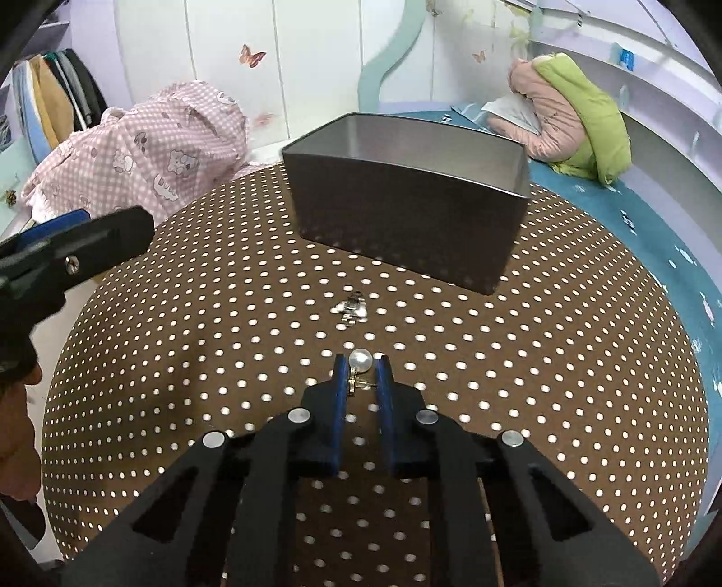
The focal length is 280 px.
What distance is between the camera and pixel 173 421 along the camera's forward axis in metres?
0.114

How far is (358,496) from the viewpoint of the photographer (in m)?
0.094

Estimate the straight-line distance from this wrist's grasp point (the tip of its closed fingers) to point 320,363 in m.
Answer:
0.022

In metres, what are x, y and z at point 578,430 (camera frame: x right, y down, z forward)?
(0.112, 0.070, 0.097)

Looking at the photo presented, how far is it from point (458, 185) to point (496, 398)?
0.103 meters

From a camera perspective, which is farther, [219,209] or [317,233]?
[219,209]

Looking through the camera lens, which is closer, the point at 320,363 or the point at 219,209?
the point at 320,363

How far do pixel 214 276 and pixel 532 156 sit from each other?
4.151 feet

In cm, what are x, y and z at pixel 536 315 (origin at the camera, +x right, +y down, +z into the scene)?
(10.7, 1.3, 14.5)

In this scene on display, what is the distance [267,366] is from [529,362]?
13.9cm

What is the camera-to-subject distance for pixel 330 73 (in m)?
1.032

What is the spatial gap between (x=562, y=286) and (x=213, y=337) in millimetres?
230

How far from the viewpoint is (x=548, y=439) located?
9.9 centimetres

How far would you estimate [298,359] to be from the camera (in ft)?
0.454

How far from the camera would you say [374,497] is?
3.68 inches

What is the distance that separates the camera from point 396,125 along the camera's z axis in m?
0.179

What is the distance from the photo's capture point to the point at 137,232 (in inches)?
2.87

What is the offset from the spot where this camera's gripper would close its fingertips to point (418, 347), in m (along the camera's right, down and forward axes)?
(0.029, -0.009, 0.010)

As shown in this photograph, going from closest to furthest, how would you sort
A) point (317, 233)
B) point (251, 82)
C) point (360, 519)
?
point (360, 519)
point (317, 233)
point (251, 82)

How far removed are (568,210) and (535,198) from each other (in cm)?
3.9

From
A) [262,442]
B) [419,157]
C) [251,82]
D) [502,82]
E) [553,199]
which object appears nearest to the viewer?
[262,442]

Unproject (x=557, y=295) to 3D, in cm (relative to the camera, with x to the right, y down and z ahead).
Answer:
(13.1, 0.1, 15.3)

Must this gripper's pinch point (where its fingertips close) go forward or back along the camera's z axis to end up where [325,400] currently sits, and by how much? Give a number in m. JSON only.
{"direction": "back", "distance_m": 0.045}

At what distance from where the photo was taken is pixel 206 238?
0.699 ft

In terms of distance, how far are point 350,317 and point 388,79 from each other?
1.470m

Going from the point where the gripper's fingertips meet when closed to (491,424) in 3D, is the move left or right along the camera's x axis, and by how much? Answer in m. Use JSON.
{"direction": "right", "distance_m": 0.060}

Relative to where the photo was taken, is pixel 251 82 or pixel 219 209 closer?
pixel 219 209
